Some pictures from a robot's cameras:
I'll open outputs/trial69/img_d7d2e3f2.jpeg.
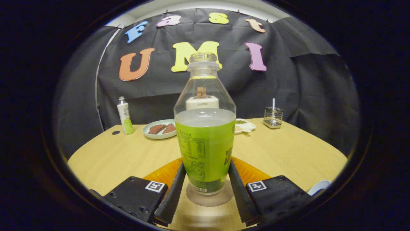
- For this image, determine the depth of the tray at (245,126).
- Approx. 0.430 m
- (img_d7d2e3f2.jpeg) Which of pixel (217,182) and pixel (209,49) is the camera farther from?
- Pixel (209,49)
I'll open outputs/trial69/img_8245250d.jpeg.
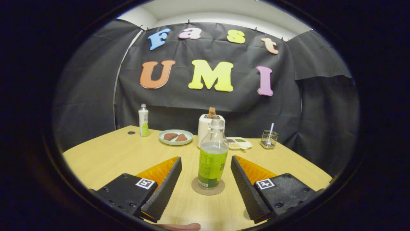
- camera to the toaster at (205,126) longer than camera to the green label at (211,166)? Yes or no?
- Yes
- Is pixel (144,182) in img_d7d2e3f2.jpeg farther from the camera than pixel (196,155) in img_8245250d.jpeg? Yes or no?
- No
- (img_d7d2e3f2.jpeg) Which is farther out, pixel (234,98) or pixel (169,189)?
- Pixel (234,98)
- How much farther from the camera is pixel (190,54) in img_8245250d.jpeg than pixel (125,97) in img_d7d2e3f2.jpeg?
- 0.168 m
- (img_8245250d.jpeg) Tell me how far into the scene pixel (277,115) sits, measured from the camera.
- Approx. 0.730 m
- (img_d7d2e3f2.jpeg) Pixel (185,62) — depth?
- Approx. 0.572 m
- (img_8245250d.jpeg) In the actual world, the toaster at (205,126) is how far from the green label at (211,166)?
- Approx. 0.255 m
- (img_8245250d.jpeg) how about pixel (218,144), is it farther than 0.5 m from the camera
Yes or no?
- No
